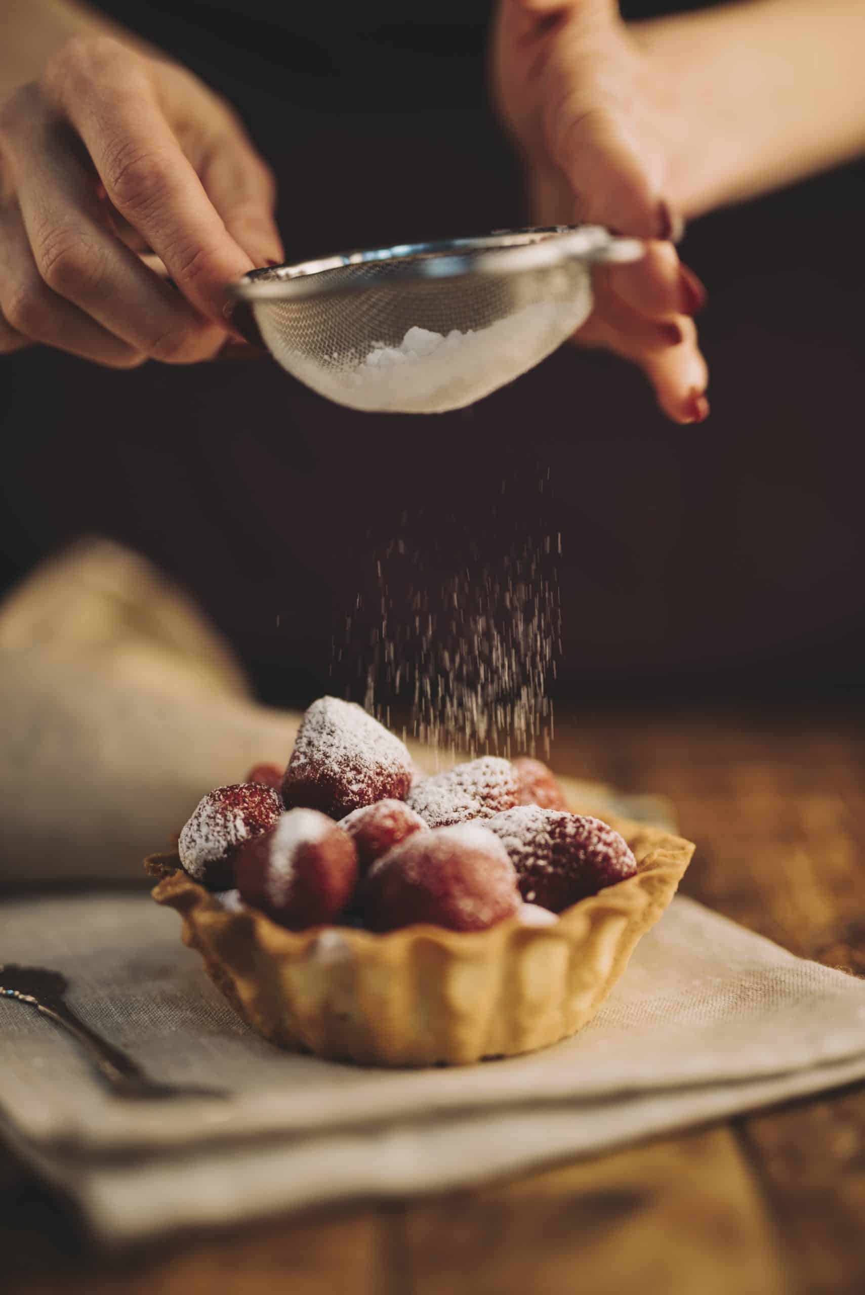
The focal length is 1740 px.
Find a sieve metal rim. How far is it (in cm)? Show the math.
Position in the image: (439, 260)
Edges: (230, 288), (641, 241)
Apparent size = √((641 - 230)² + (288 - 241)²) = 414 px
Real size ≈ 8.4 cm
Depth = focal length · real size / apparent size = 1740 · 8.4 / 414 = 35.3 cm
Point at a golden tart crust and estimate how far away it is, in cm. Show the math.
Position in the image: (425, 970)
Edges: (215, 982), (631, 951)
Apparent size = √((631 - 215)² + (982 - 951)²) = 417 px
Real size ≈ 7.8 cm
Depth = focal length · real size / apparent size = 1740 · 7.8 / 417 = 32.5 cm
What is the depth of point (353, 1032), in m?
0.322
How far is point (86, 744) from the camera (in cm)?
46.2
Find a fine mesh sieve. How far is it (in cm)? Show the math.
Position in the image: (430, 315)
Edges: (267, 342), (640, 257)
Apparent size = √((640 - 267)² + (342 - 257)²) = 383 px
Real size ≈ 8.3 cm
Depth = focal length · real size / apparent size = 1740 · 8.3 / 383 = 37.7 cm
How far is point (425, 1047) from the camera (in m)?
0.322
